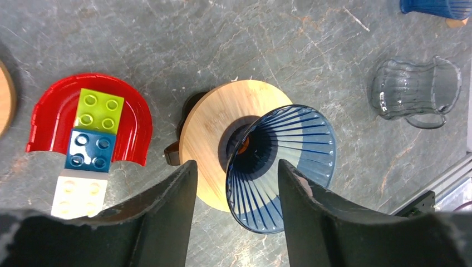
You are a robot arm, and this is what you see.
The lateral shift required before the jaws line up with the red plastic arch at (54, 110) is 15.6 cm to the left.
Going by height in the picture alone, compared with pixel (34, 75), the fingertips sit lower.
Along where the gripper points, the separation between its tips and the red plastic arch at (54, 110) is 6.6 cm.
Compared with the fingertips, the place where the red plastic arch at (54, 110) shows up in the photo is higher.
